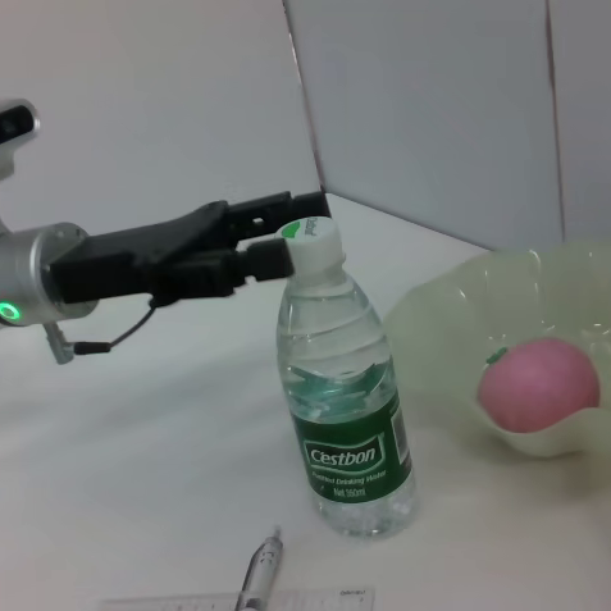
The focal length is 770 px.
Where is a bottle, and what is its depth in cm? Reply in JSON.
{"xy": [349, 406], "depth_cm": 39.1}
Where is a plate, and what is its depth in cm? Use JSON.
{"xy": [445, 304], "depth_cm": 55.4}
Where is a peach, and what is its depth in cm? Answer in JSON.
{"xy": [541, 381], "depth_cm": 43.3}
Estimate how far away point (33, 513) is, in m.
0.531
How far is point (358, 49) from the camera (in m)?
0.789
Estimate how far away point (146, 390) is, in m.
0.642
